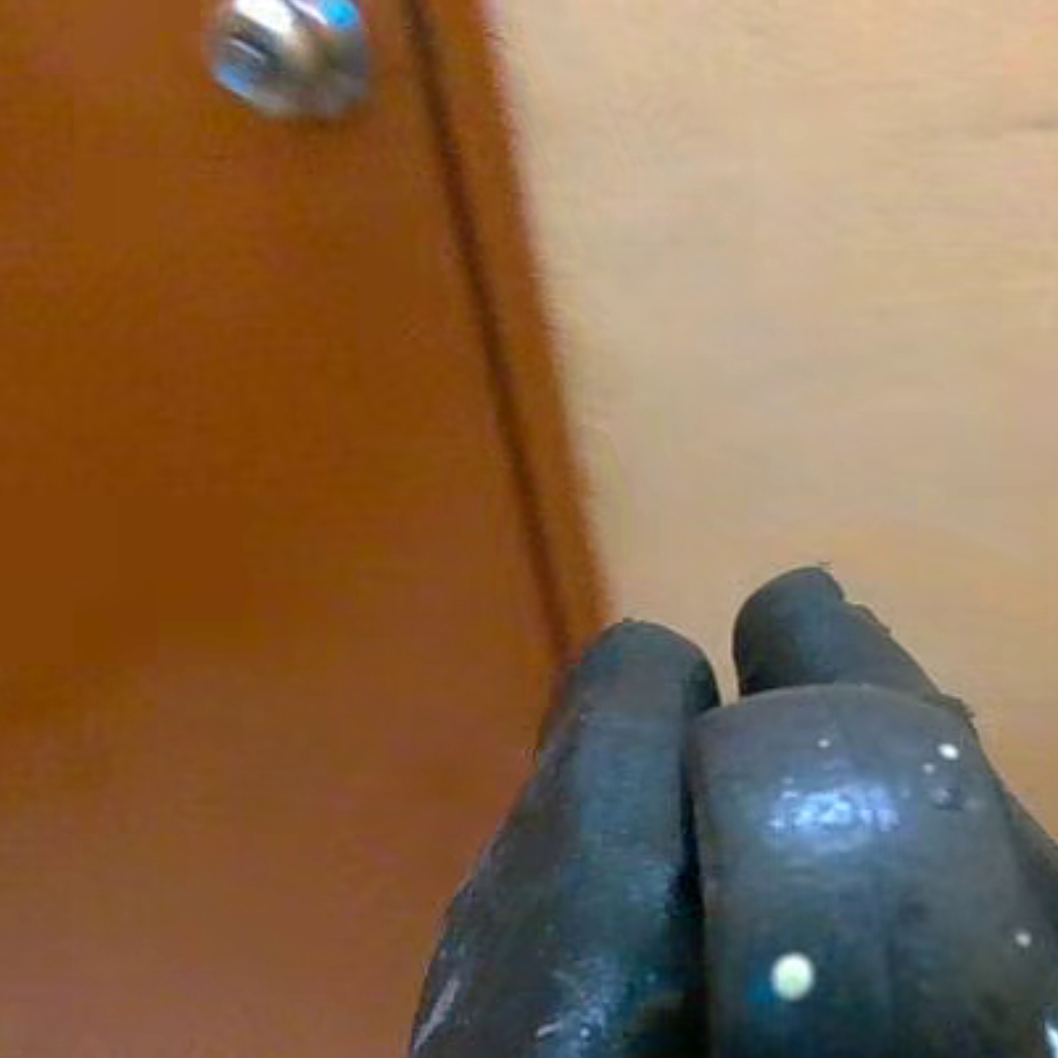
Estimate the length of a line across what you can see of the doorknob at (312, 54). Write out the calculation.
True size: about 6.8 cm
Edges: (209, 54), (368, 54)
Apparent size = 368 - 209 = 159 px
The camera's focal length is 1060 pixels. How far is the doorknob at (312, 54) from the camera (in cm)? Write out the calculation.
Depth = focal length * true size / apparent size = 1060 * 6.8 / 159 = 45.3 cm
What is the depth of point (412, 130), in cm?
49.9
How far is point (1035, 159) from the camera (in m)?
0.462
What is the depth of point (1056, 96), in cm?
44.8
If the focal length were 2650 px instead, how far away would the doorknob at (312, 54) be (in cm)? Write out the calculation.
Depth = focal length * true size / apparent size = 2650 * 6.8 / 159 = 113.3 cm
